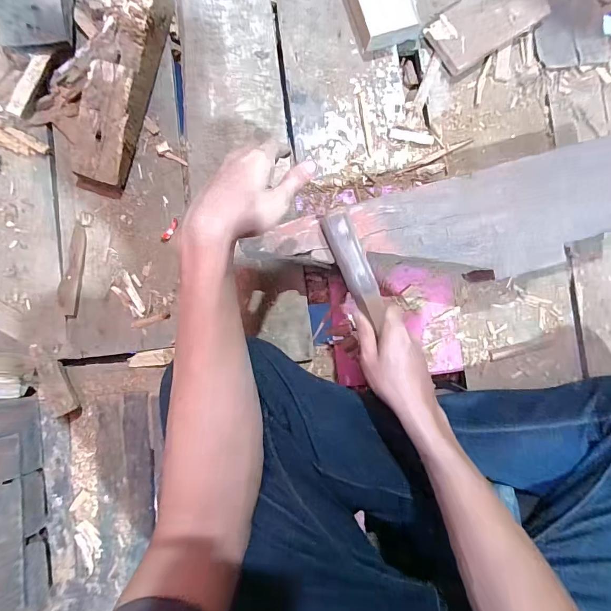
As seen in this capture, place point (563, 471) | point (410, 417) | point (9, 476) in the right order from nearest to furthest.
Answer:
point (410, 417)
point (563, 471)
point (9, 476)

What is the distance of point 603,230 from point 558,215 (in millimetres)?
70

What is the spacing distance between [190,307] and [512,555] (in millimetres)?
341

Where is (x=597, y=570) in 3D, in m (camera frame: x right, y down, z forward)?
(0.301, 0.272, 0.402)

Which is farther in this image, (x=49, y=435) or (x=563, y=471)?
(x=49, y=435)

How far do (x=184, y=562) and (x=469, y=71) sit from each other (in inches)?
27.12

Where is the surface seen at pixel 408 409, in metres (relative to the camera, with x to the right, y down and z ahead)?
(0.105, 0.105, 0.387)

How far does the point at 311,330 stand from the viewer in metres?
0.556

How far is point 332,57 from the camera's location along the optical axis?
21.45 inches

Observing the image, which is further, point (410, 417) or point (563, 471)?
point (563, 471)

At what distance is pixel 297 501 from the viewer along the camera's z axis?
14.83 inches

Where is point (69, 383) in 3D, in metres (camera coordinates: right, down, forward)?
(-0.334, 0.109, 0.532)

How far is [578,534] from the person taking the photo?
16.36 inches

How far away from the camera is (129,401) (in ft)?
1.794

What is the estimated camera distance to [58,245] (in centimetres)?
52.8

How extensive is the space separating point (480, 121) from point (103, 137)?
1.791 ft

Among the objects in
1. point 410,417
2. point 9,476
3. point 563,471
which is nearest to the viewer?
point 410,417

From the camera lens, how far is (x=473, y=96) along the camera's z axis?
21.92 inches

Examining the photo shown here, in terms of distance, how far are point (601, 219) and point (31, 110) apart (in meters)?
0.794

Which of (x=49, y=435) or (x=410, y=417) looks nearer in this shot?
(x=410, y=417)

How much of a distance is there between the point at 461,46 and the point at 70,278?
662 millimetres

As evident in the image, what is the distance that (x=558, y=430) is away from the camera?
0.457 m

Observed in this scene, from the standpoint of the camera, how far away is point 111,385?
548mm
